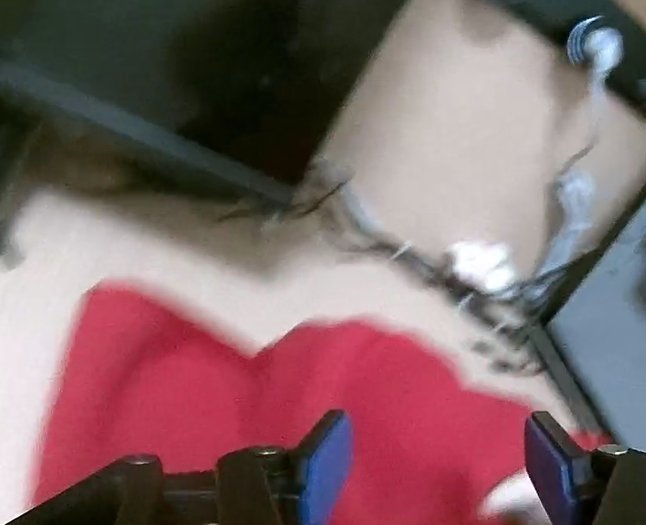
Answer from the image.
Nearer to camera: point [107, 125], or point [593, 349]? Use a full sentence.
From the camera's viewpoint, the closer of point [107, 125] and point [593, 349] is point [107, 125].
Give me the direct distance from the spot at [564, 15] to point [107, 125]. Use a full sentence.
The segment joining the spot at [564, 15] and point [107, 125] has a length of 44.2cm.
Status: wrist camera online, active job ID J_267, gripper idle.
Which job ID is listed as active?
J_267
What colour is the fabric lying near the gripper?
The fabric is red.
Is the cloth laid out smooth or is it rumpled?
Rumpled
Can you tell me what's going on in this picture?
A gripper with blue pads is held over a piece of cloth on a pale surface, with dark equipment and a tangle of cables behind it.
